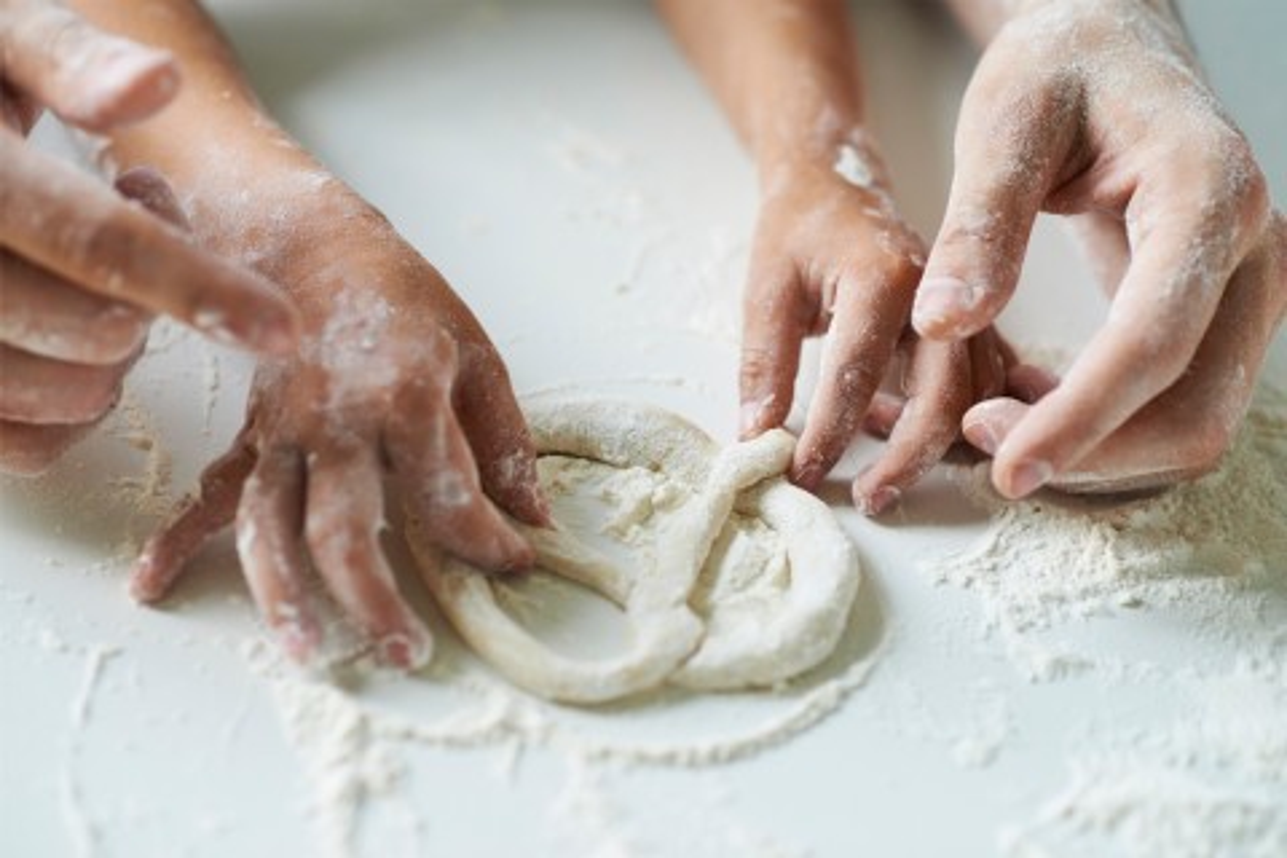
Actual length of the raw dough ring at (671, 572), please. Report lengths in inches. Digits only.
4.7
